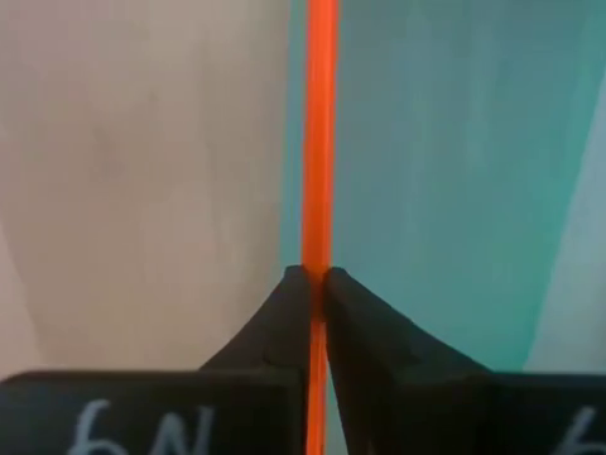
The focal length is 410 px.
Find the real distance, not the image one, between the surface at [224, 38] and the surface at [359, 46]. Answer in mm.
62 mm
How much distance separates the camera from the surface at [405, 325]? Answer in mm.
75 mm
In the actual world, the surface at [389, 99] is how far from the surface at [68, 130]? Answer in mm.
147 mm
